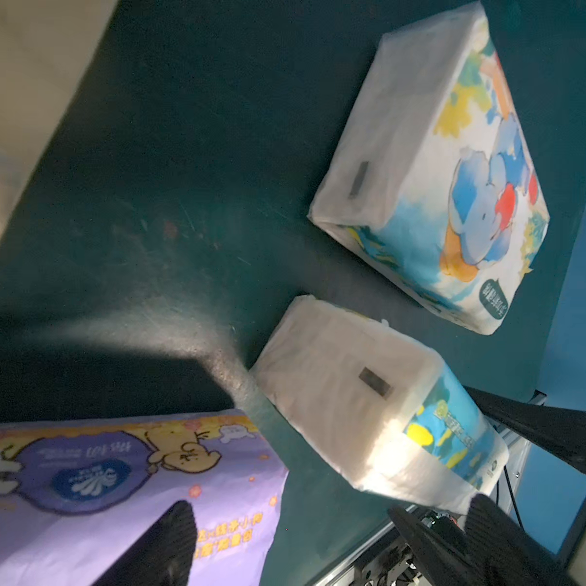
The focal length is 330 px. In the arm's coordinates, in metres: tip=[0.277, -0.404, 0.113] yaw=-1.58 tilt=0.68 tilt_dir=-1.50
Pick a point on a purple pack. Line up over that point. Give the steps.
Purple pack: pixel (70, 488)
Where the gripper would land: (212, 351)
Error right in the image ≈ -0.060 m
Error up in the image ≈ -0.007 m
Image right, in the arm's axes = (cos(yaw), sin(yaw)) = (cos(-1.58), sin(-1.58)) = (-0.009, -1.000)
Image up, in the arm's axes = (-sin(yaw), cos(yaw)) = (1.000, -0.009)
Move = error right · image right + error up · image up = -0.060 · (-0.009, -1.000) + (-0.007) · (1.000, -0.009) = (-0.006, 0.060) m
Goal = tip + move = (0.277, -0.404) + (-0.006, 0.060) = (0.271, -0.344) m
Distance to move = √((-0.006)² + 0.060²) = 0.060 m
Lined up to begin with (within 0.02 m)? 0.060 ≥ 0.02, so no
